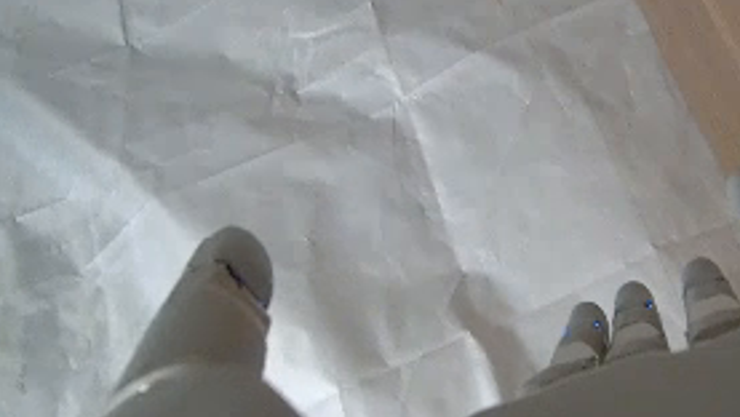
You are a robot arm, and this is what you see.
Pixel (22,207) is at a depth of 81.2 cm.
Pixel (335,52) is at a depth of 66.9 cm.
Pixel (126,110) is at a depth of 75.9 cm.
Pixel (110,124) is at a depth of 75.6 cm.
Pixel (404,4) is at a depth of 64.7 cm.
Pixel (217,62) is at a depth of 74.4 cm.
